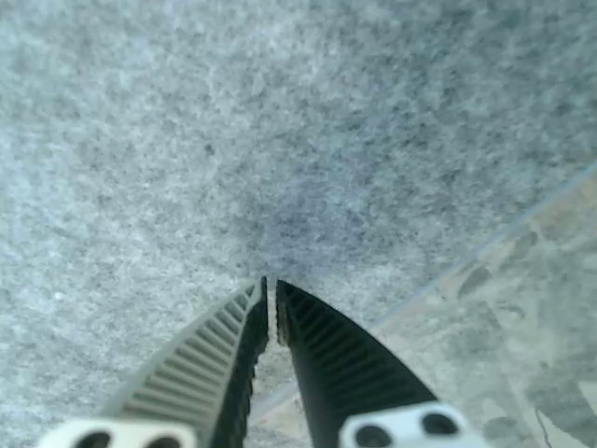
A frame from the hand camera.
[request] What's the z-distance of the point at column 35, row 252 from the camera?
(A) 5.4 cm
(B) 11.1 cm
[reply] (B) 11.1 cm
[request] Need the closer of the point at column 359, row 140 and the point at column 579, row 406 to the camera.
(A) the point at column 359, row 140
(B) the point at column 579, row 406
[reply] (A) the point at column 359, row 140
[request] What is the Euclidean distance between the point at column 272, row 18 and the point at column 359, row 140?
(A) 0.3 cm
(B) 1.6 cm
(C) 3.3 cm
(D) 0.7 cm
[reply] (C) 3.3 cm
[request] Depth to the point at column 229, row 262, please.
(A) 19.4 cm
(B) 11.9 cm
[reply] (B) 11.9 cm
